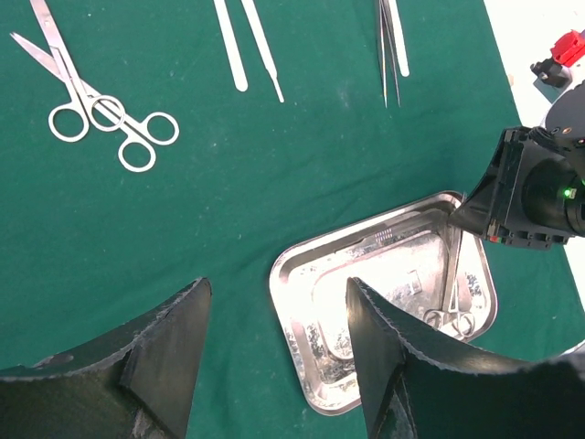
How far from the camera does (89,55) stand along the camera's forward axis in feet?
0.93

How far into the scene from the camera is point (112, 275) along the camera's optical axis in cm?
28.1

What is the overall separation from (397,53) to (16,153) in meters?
0.36

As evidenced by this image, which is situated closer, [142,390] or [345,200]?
[142,390]

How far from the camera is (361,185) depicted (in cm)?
36.0

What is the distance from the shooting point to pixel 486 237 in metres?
0.31

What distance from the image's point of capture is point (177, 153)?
0.30 meters

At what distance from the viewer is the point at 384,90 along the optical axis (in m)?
0.37

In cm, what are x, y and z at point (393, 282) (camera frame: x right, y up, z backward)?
(9.8, -6.1, -36.7)

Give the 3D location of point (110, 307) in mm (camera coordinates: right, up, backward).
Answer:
(-149, -67, -279)

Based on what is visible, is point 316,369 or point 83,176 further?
point 316,369

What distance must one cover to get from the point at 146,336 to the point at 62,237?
236mm

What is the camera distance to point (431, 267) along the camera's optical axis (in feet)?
1.26

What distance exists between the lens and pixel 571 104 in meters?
0.20

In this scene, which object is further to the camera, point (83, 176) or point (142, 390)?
point (83, 176)

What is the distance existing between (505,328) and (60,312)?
455mm

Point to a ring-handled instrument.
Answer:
(454, 316)

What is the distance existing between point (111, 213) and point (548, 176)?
34.1 cm
